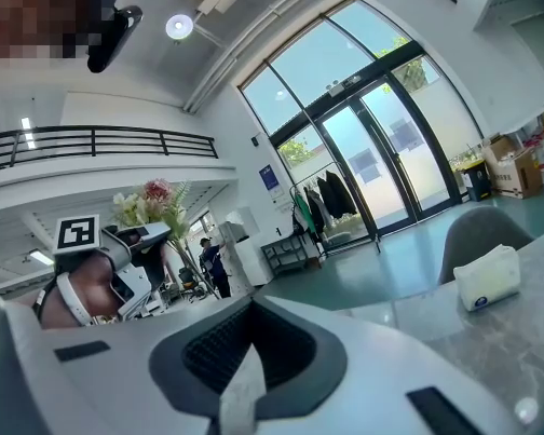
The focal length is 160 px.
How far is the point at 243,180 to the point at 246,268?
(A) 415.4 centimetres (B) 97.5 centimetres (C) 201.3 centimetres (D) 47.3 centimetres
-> C
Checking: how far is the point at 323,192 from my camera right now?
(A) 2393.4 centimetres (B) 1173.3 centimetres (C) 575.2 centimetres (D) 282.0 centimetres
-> D
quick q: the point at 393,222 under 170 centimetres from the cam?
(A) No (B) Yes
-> A
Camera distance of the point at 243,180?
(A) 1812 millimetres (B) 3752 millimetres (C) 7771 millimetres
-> B
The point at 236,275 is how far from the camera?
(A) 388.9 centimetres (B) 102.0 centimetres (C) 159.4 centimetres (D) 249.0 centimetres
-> A
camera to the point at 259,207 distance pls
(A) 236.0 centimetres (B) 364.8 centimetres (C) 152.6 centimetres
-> B
